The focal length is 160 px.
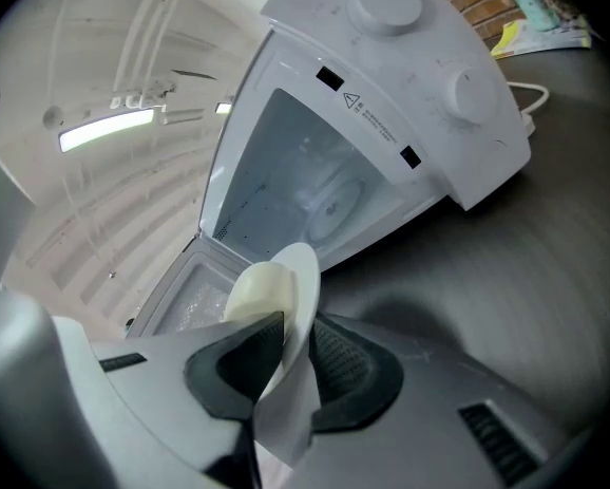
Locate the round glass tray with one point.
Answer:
(336, 203)

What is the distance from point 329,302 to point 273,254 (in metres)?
0.176

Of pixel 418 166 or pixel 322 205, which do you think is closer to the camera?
pixel 418 166

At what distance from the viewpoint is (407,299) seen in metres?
0.147

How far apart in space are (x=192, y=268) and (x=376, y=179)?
1.186 ft

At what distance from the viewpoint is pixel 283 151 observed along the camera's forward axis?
1.269ft

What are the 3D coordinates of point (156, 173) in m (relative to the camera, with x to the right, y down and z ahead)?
(-3.066, -1.426, 2.342)

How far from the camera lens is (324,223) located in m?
0.330

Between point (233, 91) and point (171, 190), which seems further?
point (171, 190)

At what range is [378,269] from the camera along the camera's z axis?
20.4 centimetres

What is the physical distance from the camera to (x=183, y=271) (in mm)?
243

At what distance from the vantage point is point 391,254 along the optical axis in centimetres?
19.7

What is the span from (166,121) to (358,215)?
2.734 meters

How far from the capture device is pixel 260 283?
0.400ft

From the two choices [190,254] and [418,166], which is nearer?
[418,166]

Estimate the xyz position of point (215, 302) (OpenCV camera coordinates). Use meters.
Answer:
(-0.166, 0.112, 0.268)

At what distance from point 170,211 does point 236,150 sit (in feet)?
16.452

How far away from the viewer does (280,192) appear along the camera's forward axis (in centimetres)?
48.4
